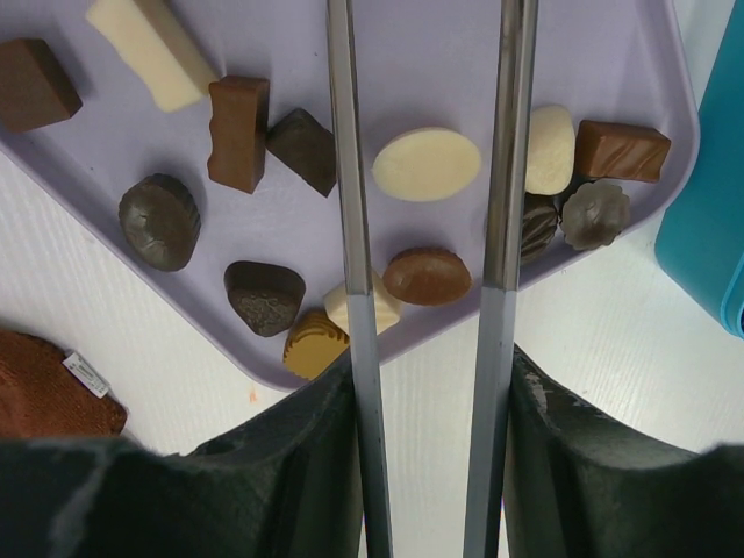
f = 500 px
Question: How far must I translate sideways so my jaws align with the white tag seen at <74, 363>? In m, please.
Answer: Roughly 0.160 meters left for the white tag seen at <74, 363>.

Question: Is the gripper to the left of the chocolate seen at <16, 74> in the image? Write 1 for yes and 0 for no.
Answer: 0

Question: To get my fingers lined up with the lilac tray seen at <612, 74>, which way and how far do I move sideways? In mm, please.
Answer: My estimate is 69 millimeters right.

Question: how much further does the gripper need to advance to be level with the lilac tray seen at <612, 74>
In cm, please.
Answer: It's 10.4 centimeters.

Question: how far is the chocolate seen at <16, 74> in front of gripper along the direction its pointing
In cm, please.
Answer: About 6.2 centimeters along the axis.

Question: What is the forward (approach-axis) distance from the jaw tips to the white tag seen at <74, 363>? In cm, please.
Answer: 3.3 centimeters ahead.

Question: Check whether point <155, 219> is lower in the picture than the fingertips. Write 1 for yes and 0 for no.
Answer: 0.

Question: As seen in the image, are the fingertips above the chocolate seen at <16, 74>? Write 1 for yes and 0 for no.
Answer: 0.

